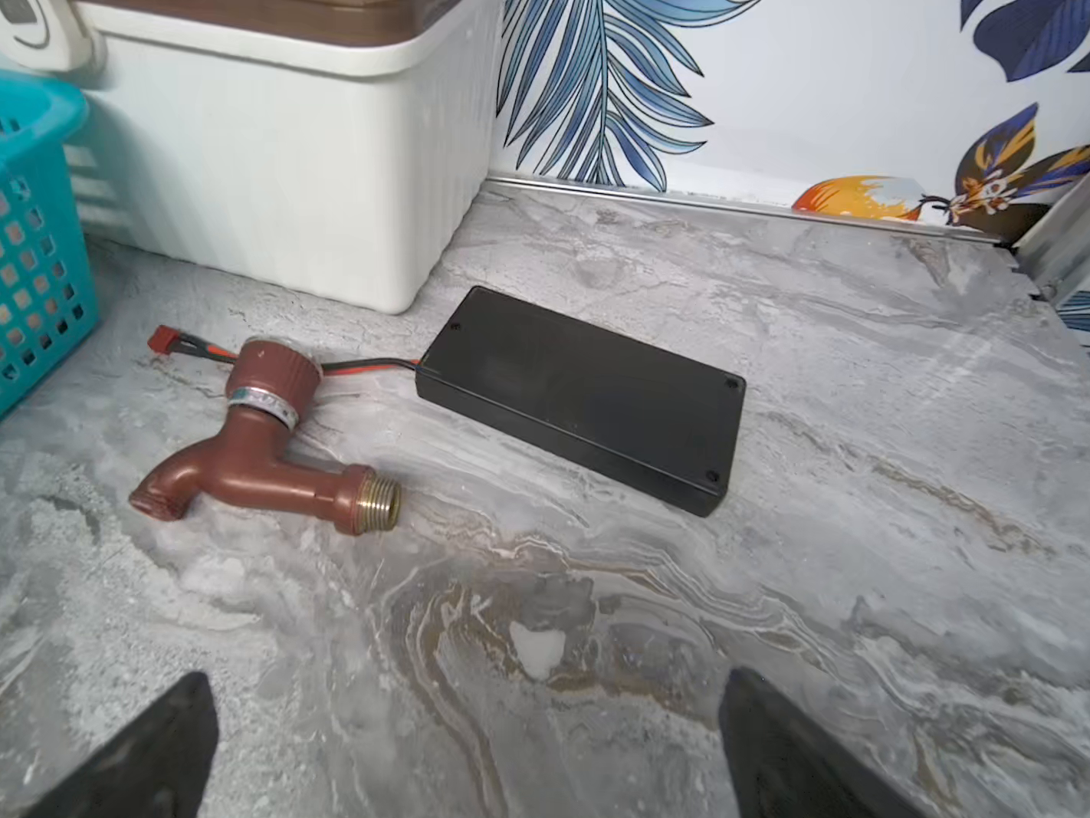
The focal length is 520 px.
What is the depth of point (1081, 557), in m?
0.224
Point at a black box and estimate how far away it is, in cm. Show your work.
Position in the image: (637, 412)
Edges: (441, 331), (733, 451)
Apparent size = √((733 − 441)² + (451 − 331)²) = 316 px
Physical size ≈ 14.3 cm
Distance = focal length × physical size / apparent size = 520 × 14.3 / 316 = 23.5 cm
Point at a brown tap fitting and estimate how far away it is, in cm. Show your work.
Position in the image: (233, 466)
Edges: (264, 508), (277, 343)
Apparent size = √((277 − 264)² + (508 − 343)²) = 166 px
Physical size ≈ 6.7 cm
Distance = focal length × physical size / apparent size = 520 × 6.7 / 166 = 21.0 cm
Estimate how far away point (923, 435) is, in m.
0.261
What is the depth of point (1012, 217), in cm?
39.8
